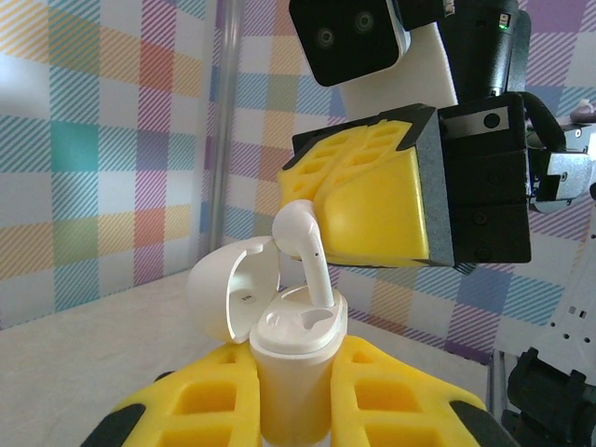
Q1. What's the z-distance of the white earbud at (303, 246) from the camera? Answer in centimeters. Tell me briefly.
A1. The white earbud at (303, 246) appears at a camera distance of 9.5 centimeters.

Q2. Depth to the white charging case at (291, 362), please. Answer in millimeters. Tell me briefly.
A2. The z-distance from the camera to the white charging case at (291, 362) is 75 millimeters.

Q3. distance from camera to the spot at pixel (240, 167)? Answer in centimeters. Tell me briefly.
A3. The camera sees the spot at pixel (240, 167) at a depth of 98.9 centimeters.

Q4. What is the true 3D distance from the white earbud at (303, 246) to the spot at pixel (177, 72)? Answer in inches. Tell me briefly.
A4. The white earbud at (303, 246) and the spot at pixel (177, 72) are 33.6 inches apart.

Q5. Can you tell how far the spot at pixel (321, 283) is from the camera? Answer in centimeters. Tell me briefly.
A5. The range from the camera to the spot at pixel (321, 283) is 9.5 centimeters.

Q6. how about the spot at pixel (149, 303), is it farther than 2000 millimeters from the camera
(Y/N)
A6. N

